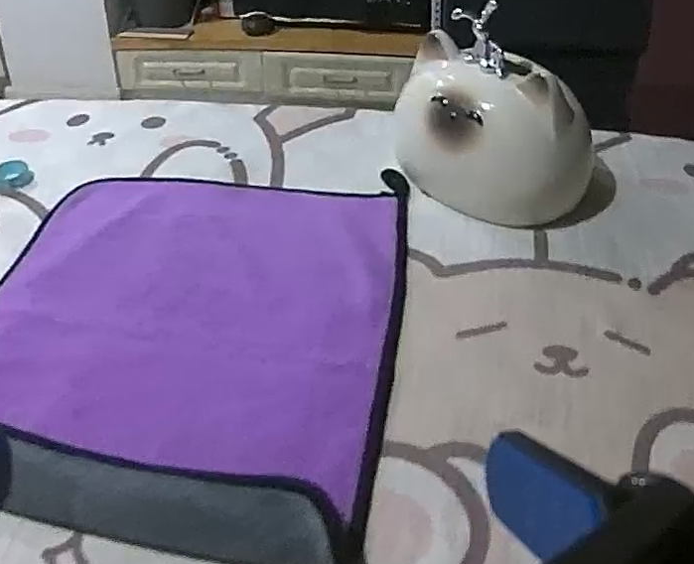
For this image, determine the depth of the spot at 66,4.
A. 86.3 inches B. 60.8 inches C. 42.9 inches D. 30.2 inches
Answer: A. 86.3 inches
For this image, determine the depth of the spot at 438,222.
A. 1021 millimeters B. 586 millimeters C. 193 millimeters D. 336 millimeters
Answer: B. 586 millimeters
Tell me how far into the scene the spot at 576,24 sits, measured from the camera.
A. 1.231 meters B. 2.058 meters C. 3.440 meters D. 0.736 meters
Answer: A. 1.231 meters
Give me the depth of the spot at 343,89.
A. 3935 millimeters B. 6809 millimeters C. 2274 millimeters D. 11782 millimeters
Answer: C. 2274 millimeters
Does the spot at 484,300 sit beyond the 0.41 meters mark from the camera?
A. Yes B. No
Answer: A. Yes
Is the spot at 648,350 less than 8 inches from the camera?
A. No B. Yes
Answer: A. No
